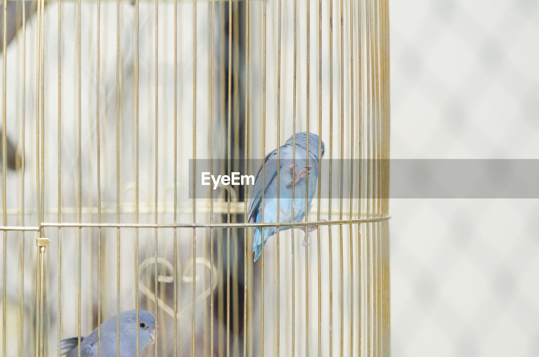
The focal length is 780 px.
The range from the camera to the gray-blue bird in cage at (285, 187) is 66.3 centimeters.
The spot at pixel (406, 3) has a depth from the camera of 90.2 centimeters.
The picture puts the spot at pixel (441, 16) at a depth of 90.4 centimeters.
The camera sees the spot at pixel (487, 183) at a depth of 89.9 centimeters.
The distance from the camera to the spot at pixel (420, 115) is 90.6 centimeters.
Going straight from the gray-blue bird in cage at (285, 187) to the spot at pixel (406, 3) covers 35.0 centimeters.
